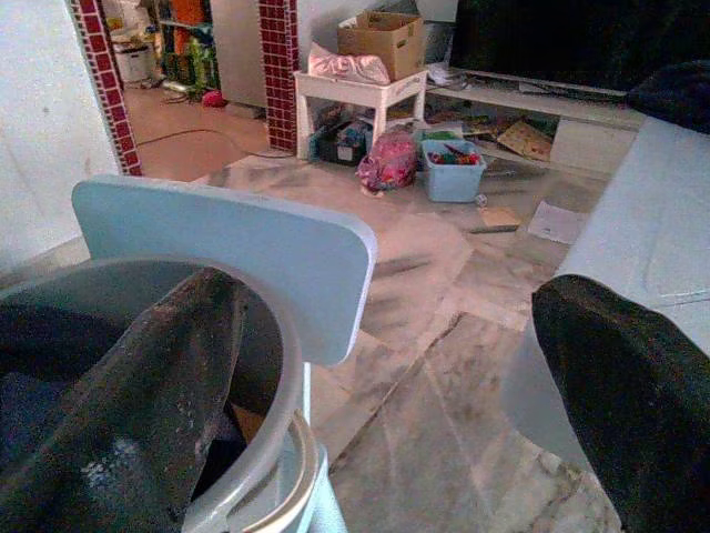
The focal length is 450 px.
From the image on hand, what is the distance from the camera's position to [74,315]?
43.0 cm

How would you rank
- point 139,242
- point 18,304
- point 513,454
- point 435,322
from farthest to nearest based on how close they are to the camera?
point 435,322
point 513,454
point 139,242
point 18,304

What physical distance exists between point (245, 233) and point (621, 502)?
0.448 metres

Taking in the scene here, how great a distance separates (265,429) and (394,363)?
0.824m

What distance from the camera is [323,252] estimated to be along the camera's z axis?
1.529 ft

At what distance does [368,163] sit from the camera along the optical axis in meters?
1.732

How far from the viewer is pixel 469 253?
4.729 ft

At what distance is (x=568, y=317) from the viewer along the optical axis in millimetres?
85

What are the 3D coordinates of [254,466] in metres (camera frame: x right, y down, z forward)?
(-0.061, 0.123, 0.268)

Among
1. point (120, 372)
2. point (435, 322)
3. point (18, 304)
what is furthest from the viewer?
point (435, 322)

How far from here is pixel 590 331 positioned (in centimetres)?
7.9

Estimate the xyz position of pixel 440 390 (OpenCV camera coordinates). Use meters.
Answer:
(0.195, 0.292, 1.023)

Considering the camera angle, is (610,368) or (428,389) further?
(428,389)

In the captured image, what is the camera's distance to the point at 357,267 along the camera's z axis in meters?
0.460

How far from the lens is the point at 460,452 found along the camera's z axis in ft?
2.975

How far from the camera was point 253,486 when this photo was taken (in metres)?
0.276

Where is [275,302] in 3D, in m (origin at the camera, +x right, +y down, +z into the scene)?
(-0.073, 0.036, 0.408)

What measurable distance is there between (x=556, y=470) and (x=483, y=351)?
311 millimetres

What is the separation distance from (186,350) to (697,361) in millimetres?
77

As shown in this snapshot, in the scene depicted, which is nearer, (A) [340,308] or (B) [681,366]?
(B) [681,366]

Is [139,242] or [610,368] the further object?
[139,242]

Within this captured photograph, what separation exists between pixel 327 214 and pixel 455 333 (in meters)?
0.794

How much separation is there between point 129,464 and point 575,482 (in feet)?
3.291
